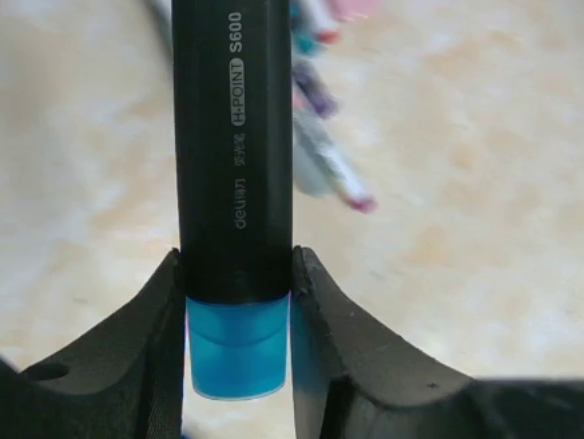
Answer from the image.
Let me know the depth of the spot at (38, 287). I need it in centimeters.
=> 23.4 cm or so.
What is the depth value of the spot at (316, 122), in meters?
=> 0.250 m, roughly.
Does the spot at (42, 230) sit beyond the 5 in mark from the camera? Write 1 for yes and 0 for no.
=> 1
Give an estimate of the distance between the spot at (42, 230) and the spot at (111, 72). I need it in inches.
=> approx 2.8 in
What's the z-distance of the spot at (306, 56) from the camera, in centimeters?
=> I'd say 24.7 cm.
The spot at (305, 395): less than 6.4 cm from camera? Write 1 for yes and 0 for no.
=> 0
